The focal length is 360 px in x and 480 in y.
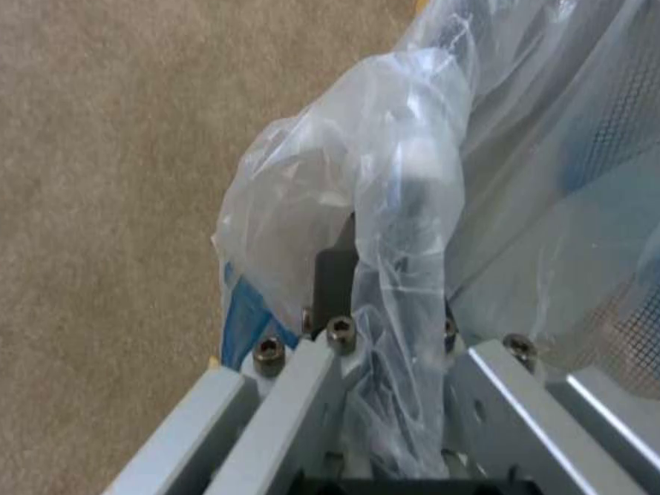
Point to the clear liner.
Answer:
(393, 221)

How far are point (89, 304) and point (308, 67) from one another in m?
0.310

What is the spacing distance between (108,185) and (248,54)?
19.3cm

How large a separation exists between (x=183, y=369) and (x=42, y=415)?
10.9 centimetres

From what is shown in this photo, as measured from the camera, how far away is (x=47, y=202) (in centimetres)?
33.4

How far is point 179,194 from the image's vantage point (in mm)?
372

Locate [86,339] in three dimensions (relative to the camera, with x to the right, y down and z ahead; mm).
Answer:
(-214, 61, 318)

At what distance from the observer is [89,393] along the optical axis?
1.016ft

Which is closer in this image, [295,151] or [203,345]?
[295,151]

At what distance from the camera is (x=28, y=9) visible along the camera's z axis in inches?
14.56

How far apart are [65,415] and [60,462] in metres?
0.027

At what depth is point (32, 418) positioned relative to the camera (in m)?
0.294

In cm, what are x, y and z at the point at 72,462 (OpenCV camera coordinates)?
(-21.0, 13.2, 29.5)

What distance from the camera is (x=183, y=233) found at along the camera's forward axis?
364 mm

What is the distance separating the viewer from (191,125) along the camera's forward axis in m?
0.393

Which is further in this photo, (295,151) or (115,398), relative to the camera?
(115,398)

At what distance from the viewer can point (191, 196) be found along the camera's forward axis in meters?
0.375

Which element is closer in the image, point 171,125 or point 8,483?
point 8,483
